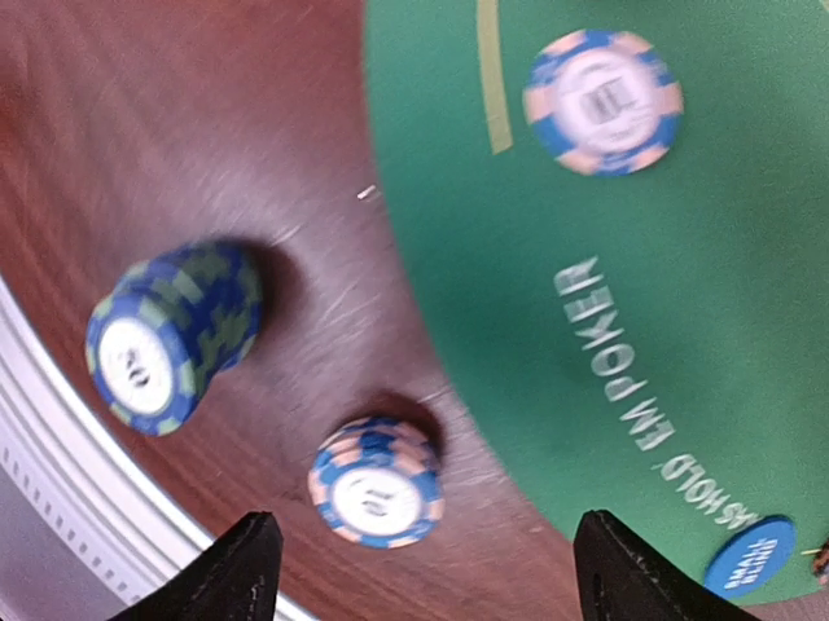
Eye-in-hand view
Which half, bottom or top, does the blue disc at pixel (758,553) occupy after the frame is given a three-quarter turn anticlockwise? Return JSON.
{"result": "bottom"}

If x increases rightward in the image, is the image x of the chip at pixel (602,100) minus the image x of the blue disc positive or negative? Return JSON.
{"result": "negative"}

